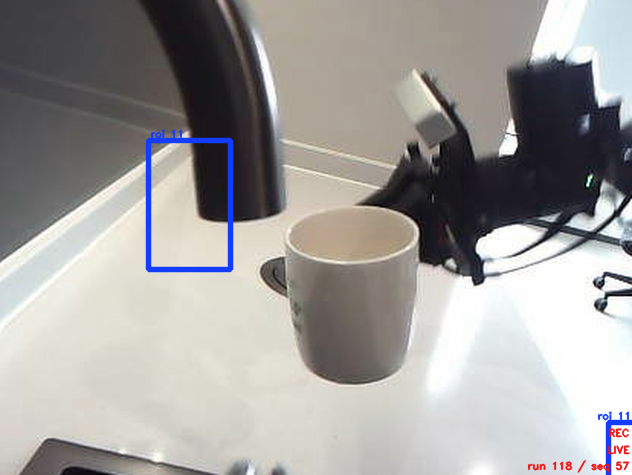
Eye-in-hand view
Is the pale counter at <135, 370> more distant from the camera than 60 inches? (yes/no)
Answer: No
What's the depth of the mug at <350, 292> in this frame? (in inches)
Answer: Around 16.3 inches
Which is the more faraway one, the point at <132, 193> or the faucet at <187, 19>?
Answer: The point at <132, 193>
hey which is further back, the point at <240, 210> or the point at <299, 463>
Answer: The point at <299, 463>
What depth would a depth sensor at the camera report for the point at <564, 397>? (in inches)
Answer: Around 30.7 inches
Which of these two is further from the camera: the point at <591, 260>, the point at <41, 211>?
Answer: The point at <591, 260>
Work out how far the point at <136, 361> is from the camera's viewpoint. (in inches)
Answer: Around 25.9 inches
